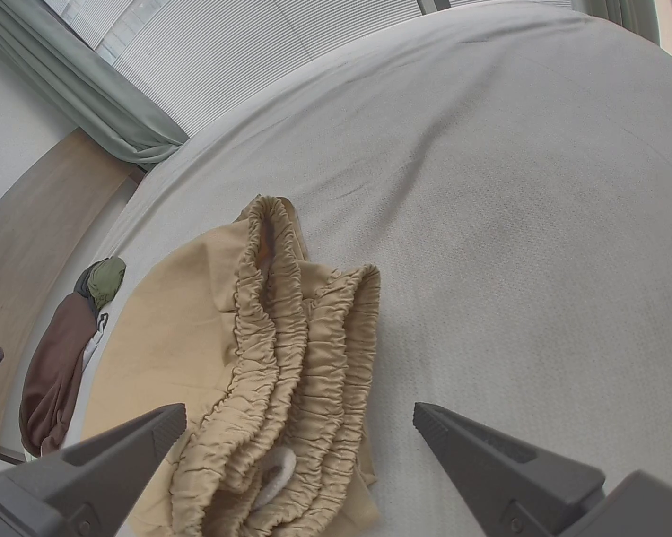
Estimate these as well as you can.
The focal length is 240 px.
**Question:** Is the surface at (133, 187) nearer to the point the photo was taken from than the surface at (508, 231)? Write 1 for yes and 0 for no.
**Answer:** 0

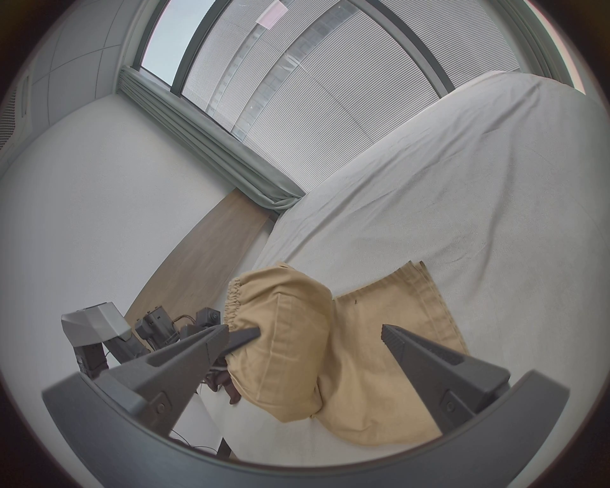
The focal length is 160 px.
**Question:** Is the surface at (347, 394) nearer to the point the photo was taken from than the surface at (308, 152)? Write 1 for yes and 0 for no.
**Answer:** 1

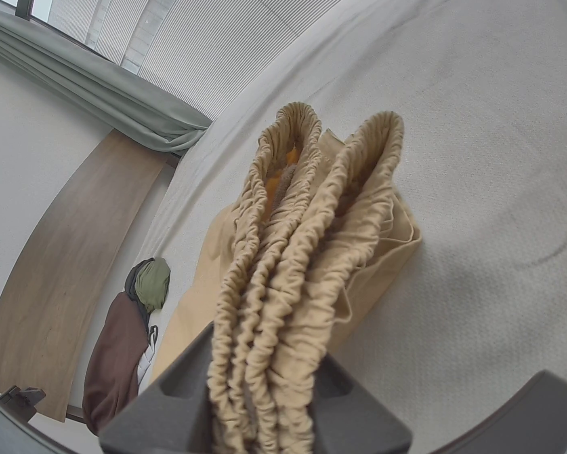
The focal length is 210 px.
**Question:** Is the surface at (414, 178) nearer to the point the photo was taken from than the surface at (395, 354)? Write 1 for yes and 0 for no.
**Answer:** 0

